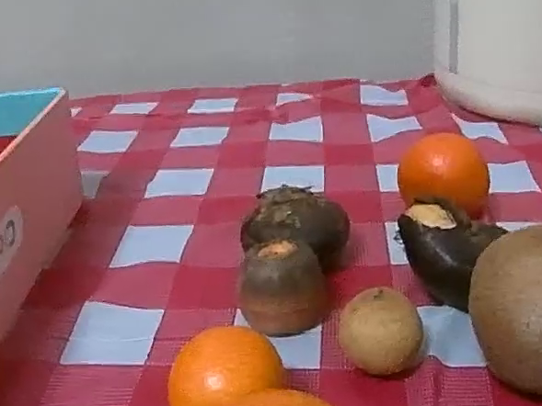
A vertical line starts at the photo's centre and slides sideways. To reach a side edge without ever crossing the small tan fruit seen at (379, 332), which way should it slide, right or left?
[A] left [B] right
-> [A] left
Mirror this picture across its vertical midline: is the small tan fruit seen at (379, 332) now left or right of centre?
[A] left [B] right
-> [A] left
